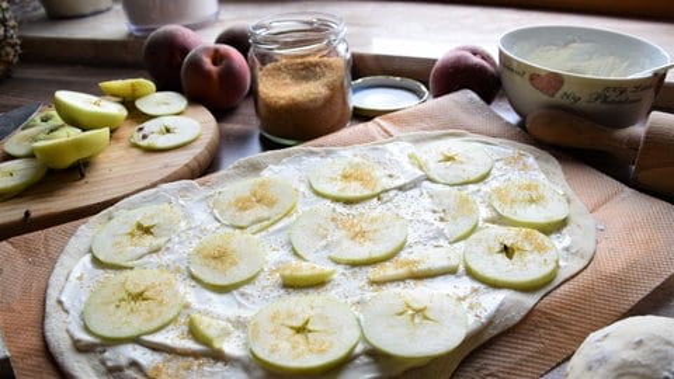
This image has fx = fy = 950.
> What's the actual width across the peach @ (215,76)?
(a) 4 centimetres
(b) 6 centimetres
b
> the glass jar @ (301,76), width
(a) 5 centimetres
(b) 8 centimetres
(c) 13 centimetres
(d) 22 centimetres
b
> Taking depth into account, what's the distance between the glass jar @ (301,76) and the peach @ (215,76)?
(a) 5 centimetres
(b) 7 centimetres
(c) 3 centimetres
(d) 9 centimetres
d
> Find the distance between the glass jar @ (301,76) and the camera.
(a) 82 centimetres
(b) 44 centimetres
a
